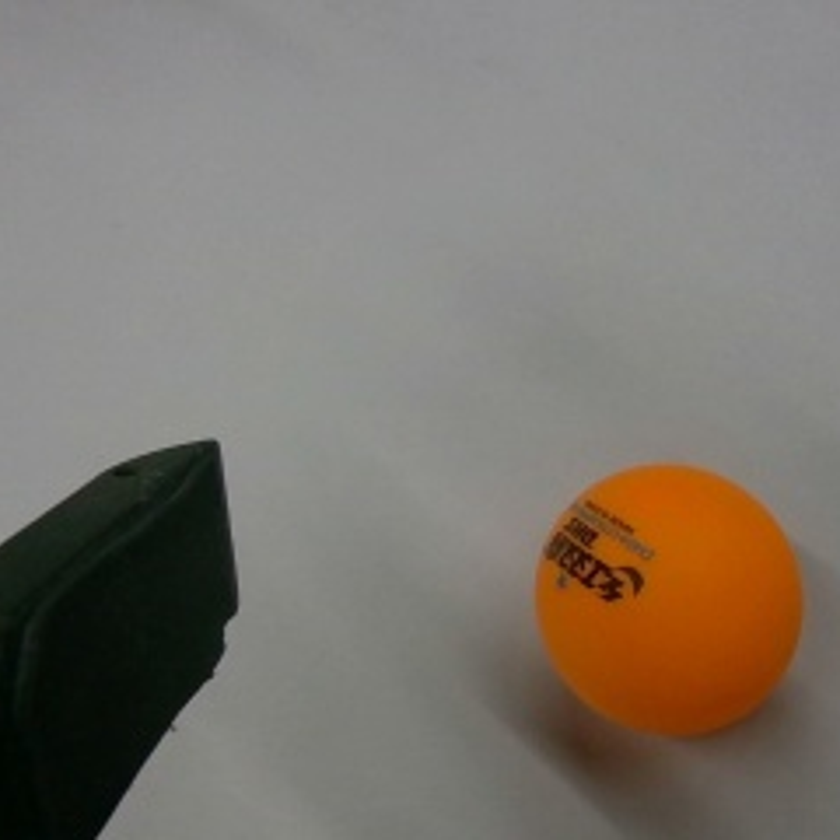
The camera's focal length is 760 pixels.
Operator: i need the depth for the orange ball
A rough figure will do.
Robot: about 4 in
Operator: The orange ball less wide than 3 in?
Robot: yes
